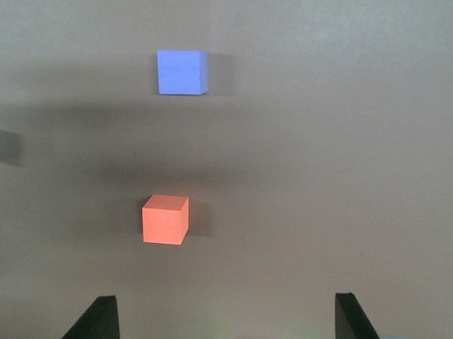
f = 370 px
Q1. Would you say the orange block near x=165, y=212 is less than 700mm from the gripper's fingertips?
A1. yes

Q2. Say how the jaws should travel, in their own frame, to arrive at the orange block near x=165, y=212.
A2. left 121mm; down 62mm; forward 415mm

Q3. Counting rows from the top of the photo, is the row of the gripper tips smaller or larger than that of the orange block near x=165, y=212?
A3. larger

